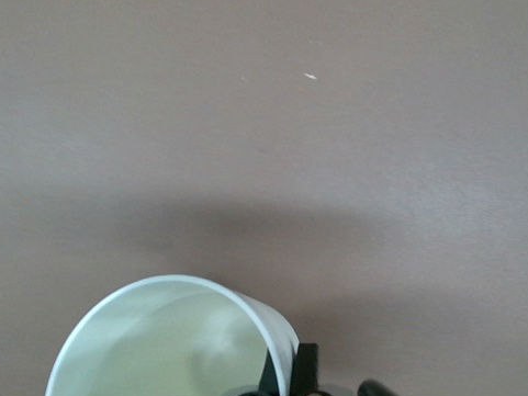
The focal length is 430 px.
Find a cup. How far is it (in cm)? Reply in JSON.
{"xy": [170, 338], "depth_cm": 17.7}
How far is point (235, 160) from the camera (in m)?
0.250
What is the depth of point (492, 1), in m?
0.241
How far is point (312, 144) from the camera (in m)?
0.247
